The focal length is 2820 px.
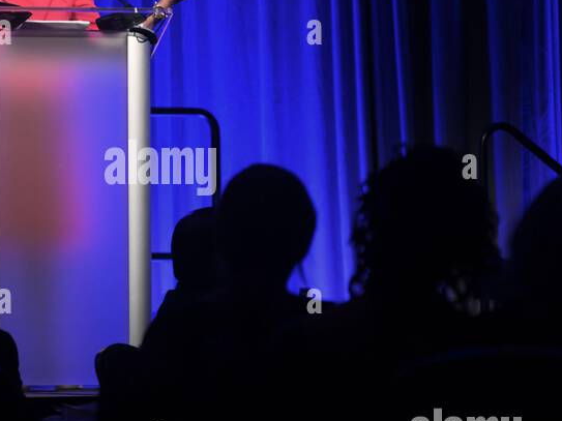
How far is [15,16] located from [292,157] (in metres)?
5.44

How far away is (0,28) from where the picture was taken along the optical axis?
7.11 meters

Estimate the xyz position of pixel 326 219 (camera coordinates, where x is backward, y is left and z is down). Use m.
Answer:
(-12.47, -0.20, 0.04)

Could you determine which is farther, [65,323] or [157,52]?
[157,52]

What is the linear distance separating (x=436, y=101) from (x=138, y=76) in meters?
5.15

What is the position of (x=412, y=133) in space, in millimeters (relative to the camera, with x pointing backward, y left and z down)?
(-12419, -577, -336)

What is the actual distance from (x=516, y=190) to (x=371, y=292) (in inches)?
332

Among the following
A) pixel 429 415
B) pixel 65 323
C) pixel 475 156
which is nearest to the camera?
pixel 429 415

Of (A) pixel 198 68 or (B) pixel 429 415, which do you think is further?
(A) pixel 198 68

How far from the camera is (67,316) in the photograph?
710 cm

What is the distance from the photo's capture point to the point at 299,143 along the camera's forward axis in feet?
40.8

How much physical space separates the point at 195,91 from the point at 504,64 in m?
1.35

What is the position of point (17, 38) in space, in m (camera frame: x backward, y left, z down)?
(-7.23, 0.68, -0.44)

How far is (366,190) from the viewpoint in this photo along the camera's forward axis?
4.19m

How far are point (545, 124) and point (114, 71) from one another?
17.6 feet

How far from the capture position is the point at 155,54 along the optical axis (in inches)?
483

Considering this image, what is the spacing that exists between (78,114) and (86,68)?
0.12 meters

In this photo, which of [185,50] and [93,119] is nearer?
[93,119]

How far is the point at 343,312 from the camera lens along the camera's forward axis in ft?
12.3

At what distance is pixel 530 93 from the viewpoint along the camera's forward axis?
40.4 ft

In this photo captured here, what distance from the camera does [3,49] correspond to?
7211 mm

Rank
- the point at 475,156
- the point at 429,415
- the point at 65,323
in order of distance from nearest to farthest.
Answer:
the point at 429,415, the point at 65,323, the point at 475,156

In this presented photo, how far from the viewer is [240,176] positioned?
169 inches
